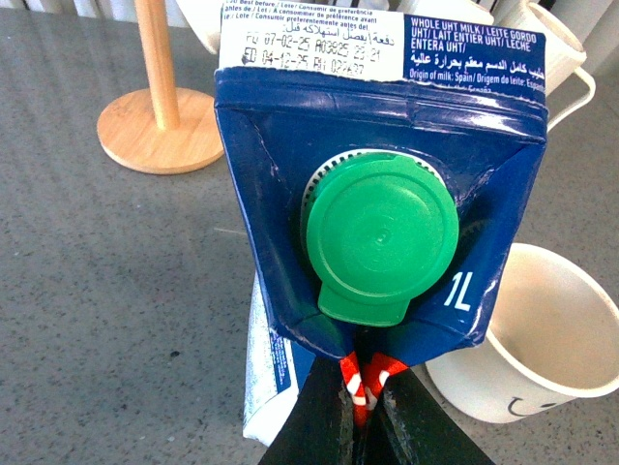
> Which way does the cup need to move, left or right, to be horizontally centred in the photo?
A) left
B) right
A
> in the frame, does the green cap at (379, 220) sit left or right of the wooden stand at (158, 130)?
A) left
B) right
B
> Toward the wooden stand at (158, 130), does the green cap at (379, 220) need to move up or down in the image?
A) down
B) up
B
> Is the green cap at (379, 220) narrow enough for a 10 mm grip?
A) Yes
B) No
B
